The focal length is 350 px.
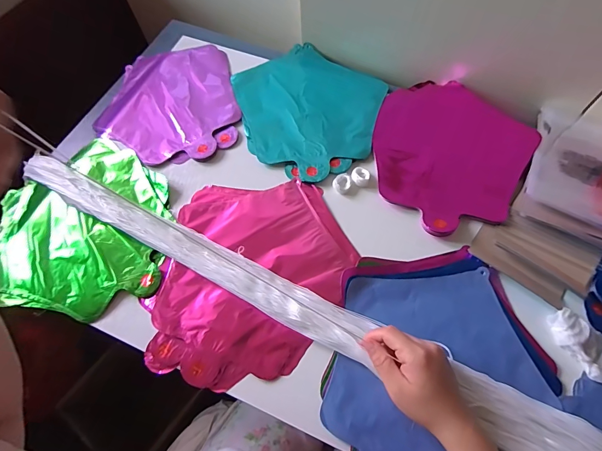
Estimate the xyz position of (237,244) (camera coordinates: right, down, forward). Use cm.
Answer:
(-8.2, 2.4, 45.2)

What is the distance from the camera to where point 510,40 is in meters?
0.577

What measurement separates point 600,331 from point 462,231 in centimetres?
18.1

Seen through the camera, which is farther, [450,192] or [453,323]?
[450,192]

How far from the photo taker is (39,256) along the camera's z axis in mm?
454

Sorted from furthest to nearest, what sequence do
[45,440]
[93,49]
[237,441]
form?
[93,49], [45,440], [237,441]

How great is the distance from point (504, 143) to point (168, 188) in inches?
18.65

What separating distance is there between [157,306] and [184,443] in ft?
1.235

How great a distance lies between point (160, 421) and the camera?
819mm

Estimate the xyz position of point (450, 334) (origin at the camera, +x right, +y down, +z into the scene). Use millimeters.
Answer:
(170, 123, 401)

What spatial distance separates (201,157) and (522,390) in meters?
0.491

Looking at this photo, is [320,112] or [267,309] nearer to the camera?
[267,309]

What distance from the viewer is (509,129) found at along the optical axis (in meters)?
0.507

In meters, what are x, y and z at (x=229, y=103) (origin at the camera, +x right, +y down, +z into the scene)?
(-0.113, -0.192, 0.557)

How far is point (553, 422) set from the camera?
0.357 meters

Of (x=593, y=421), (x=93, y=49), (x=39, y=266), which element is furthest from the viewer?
(x=93, y=49)

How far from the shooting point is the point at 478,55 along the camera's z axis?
60.2 cm

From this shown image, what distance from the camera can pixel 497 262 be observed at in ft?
1.430

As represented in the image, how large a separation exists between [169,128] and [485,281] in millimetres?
483

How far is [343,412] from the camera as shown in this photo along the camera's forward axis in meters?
0.374

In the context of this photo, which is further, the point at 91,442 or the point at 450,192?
the point at 91,442

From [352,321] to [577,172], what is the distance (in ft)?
1.182

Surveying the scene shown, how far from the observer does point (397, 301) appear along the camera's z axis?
42.1cm
